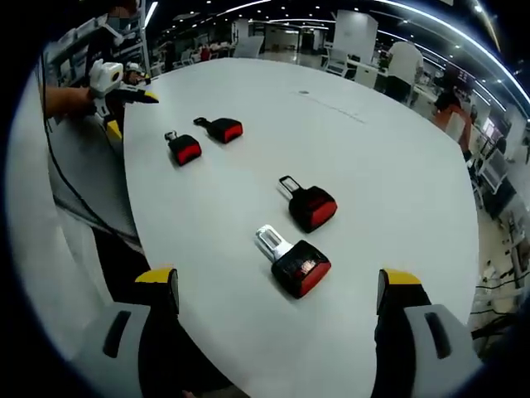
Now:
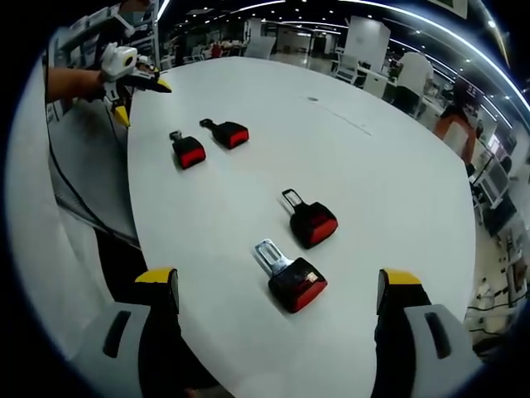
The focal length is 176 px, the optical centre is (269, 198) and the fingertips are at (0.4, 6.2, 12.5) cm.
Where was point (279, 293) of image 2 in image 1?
[282, 278]
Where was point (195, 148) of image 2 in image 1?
[191, 144]
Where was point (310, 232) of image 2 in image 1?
[309, 215]
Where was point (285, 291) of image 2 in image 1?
[289, 275]
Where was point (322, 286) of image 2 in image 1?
[326, 268]
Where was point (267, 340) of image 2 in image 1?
[273, 327]
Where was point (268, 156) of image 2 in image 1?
[263, 148]
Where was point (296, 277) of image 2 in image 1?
[299, 261]
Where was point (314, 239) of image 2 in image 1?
[314, 222]
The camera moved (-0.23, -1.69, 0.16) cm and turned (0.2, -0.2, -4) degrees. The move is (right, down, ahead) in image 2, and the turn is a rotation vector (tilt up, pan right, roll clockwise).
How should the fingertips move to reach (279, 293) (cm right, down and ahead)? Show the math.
Same point in image 1: (282, 278)
Lens distortion: too large to triangulate
Estimated depth ≈ 16.2 cm
Right of the camera ≈ 1.0 cm
Down from the camera ≈ 9.7 cm
Offset = (right, down, depth) - fingertips = (1.0, 9.7, 16.2) - (0.4, 6.2, 12.5) = (0.6, 3.5, 3.7) cm
Between the fingers? no
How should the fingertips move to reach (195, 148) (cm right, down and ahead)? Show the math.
Same point in image 1: (191, 144)
Lens distortion: small
With the camera's turn undone = (191, 144) rotated by (-0.2, 0.2, 4) degrees = (196, 139)
Disparity in y = 139 - 148 = -9 px, too small to triangulate
Estimated depth ≈ 28.5 cm
Right of the camera ≈ -13.2 cm
Down from the camera ≈ -9.0 cm
Offset = (right, down, depth) - fingertips = (-13.2, -9.0, 28.5) - (0.4, 6.2, 12.5) = (-13.6, -15.2, 16.0) cm
Between the fingers? no
